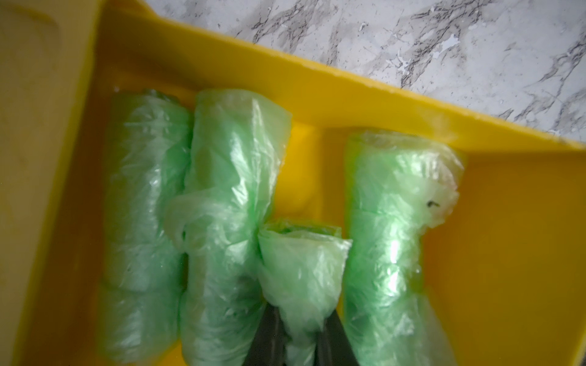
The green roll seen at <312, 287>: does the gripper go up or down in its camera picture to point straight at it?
up
